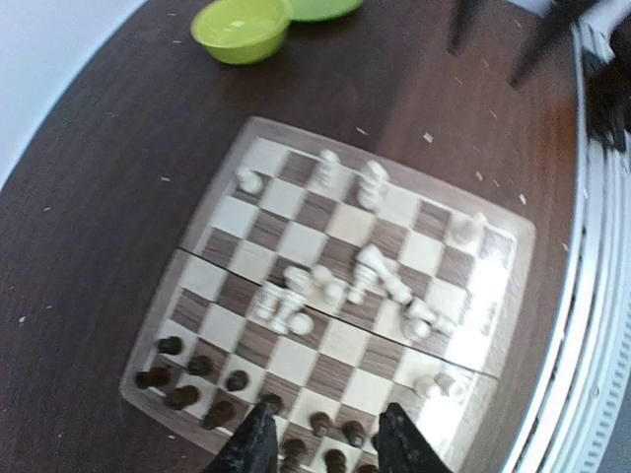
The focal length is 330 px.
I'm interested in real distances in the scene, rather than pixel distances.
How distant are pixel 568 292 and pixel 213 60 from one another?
48.2cm

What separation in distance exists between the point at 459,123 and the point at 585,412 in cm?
33.1

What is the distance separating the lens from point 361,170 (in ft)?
0.917

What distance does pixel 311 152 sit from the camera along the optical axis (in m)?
0.286

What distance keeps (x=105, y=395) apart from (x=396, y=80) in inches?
17.84

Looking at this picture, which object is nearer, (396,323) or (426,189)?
(396,323)

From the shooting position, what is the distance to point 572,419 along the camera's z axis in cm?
23.3

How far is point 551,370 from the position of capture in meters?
0.251

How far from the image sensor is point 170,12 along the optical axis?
1.300 feet

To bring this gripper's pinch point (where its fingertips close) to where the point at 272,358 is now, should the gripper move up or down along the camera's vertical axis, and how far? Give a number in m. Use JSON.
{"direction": "down", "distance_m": 0.032}

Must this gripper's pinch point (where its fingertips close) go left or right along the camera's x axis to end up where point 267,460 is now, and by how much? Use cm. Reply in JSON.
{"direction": "left", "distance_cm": 1.7}

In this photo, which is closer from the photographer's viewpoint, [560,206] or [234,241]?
[234,241]

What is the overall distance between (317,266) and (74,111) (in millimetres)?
417

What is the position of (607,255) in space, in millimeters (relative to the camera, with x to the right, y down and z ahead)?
(314, 11, 275)

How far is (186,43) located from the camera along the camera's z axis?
0.369m

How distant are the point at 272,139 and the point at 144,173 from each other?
14.9cm

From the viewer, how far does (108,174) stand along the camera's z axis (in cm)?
31.7

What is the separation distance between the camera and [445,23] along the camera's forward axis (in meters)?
0.369

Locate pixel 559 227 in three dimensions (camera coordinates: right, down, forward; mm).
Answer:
(246, -20, 288)

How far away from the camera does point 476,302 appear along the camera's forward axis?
24.7 centimetres

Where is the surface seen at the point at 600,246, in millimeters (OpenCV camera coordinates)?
(308, 1, 282)

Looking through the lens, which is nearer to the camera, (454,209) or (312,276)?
(312,276)

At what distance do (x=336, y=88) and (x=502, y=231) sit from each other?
0.740ft

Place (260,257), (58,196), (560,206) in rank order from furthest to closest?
1. (58,196)
2. (560,206)
3. (260,257)

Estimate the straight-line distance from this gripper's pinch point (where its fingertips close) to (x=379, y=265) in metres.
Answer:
0.160

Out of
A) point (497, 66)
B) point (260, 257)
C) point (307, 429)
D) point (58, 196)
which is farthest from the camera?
point (497, 66)

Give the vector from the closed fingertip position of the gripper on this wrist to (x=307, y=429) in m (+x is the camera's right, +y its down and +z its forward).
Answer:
(-0.014, 0.085, 0.132)
